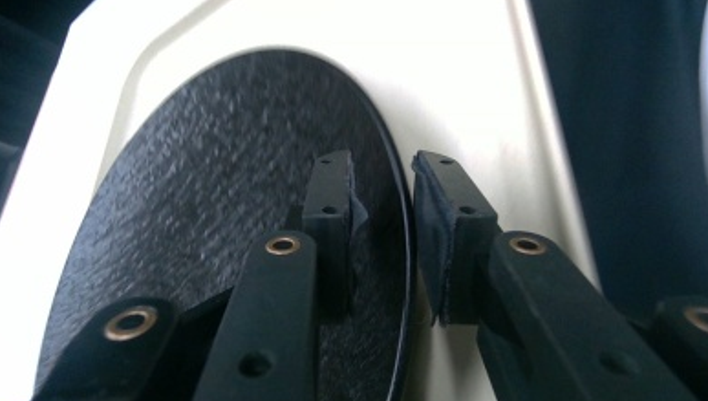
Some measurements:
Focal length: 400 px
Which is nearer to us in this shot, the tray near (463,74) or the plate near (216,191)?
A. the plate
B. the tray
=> B. the tray
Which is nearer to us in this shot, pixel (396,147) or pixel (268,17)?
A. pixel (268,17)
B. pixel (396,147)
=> B. pixel (396,147)
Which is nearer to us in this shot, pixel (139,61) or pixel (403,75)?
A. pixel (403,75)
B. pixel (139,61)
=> A. pixel (403,75)
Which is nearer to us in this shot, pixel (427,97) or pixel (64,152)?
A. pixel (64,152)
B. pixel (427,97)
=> B. pixel (427,97)
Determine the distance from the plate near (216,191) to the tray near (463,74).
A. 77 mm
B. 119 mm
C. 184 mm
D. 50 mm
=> B. 119 mm
